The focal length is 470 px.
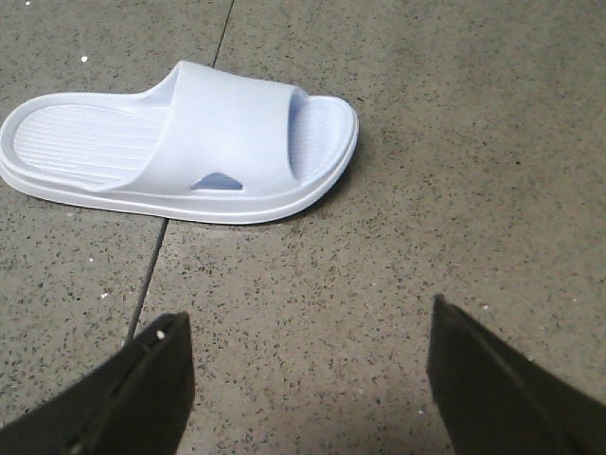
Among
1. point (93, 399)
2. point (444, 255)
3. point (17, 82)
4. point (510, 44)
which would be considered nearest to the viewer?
point (93, 399)

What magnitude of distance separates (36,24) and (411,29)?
33.8cm

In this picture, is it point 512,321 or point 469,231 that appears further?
point 469,231

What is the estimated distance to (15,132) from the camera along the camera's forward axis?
1.021 feet

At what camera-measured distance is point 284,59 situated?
39.9 centimetres

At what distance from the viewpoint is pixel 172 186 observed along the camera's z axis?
28.1 cm

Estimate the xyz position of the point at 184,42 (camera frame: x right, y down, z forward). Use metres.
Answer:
(-0.101, -0.152, 0.410)

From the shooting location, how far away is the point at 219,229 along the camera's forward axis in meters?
0.301

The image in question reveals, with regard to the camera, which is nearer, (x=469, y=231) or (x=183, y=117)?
(x=183, y=117)

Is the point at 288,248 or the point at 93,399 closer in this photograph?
the point at 93,399

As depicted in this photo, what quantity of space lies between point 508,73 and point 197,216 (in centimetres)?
28.2

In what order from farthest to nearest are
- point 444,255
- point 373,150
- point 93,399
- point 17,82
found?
point 17,82
point 373,150
point 444,255
point 93,399

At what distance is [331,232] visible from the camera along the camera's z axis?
30.0 centimetres

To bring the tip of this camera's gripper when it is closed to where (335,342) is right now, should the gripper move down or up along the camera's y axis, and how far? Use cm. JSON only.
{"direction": "down", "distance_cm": 3.8}

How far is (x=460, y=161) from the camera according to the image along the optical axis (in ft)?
1.100

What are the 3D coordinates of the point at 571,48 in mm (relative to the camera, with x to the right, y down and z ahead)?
(236, -146, 410)

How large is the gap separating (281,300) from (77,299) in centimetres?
11.9

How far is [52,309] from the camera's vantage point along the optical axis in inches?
10.59

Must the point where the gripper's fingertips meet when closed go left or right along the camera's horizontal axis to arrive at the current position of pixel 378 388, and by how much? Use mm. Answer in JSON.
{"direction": "right", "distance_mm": 38}

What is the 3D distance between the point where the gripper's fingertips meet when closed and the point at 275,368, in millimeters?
145

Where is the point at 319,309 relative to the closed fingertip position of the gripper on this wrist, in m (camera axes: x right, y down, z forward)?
(0.008, 0.022, 0.154)

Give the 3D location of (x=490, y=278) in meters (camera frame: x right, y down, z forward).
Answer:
(0.115, 0.037, 0.283)

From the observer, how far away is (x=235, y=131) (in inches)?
11.25

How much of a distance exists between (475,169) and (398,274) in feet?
0.346

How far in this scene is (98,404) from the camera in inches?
2.96

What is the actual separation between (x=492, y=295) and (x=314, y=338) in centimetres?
10.9

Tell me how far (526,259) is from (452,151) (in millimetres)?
94
